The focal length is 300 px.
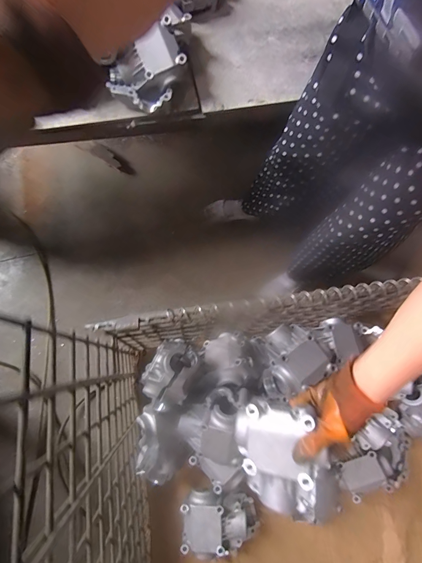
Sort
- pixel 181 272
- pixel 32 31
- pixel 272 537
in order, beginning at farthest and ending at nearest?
pixel 181 272
pixel 272 537
pixel 32 31

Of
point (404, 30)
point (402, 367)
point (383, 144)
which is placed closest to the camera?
point (404, 30)

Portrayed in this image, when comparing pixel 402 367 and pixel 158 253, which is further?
pixel 158 253

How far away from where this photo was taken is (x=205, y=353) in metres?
0.716

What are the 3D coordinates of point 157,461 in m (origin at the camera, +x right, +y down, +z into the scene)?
(-0.119, 0.398, 0.671)

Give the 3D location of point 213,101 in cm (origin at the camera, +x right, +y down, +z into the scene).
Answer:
(0.7, -43.8, 73.8)

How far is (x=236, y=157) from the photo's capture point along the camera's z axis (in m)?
1.073

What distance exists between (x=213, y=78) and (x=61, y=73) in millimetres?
717

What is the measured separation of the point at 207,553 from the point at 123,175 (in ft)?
3.885

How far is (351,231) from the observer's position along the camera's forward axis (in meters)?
0.629

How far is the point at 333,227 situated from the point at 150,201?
69.5 cm

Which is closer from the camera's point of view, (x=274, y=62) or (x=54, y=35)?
(x=54, y=35)

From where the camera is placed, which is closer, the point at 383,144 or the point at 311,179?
the point at 383,144

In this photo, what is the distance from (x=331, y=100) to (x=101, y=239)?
0.829 m

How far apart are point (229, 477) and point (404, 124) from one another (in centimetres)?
76.0

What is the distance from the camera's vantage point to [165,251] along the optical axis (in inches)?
43.66

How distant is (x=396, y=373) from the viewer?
0.360 meters

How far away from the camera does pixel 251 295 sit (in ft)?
3.463

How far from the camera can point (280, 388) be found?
0.693 m

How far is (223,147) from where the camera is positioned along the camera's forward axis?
1.068m

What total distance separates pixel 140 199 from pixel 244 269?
1.515 feet

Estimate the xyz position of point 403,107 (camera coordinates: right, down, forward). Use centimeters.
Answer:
(28.3, -25.6, 44.7)

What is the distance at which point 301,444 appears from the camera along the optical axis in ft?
1.369
